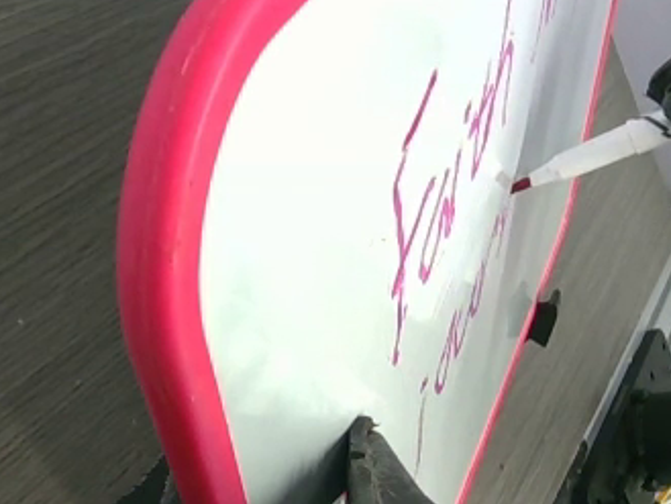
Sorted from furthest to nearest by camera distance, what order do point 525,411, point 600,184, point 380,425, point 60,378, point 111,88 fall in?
point 600,184
point 525,411
point 111,88
point 60,378
point 380,425

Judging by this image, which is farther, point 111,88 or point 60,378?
point 111,88

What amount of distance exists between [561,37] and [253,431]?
0.687ft

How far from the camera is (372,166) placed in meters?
0.116

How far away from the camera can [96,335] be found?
0.247 metres

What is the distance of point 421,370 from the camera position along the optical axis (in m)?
0.184

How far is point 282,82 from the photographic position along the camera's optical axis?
3.23 inches

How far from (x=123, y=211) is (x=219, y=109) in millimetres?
12

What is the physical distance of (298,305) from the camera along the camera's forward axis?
0.102 m

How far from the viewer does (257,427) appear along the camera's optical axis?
0.323 feet

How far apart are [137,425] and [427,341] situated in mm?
114

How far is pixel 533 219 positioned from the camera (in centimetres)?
31.4

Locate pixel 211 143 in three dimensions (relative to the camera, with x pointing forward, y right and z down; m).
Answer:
(0.071, -0.011, -0.009)

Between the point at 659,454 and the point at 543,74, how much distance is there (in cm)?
35.5

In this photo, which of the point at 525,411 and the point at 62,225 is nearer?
the point at 62,225

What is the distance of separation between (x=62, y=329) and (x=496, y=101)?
0.141m

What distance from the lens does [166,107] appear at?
0.068 m

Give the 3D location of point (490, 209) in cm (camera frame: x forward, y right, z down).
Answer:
(22.1, 4.1, -1.1)

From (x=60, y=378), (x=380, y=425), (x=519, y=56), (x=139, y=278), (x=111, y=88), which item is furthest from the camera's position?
(x=111, y=88)

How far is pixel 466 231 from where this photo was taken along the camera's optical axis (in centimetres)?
19.7

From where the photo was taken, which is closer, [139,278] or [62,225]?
[139,278]

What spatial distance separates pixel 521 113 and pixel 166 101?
174mm

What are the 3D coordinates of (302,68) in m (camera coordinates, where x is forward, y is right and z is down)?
(0.085, -0.003, -0.019)
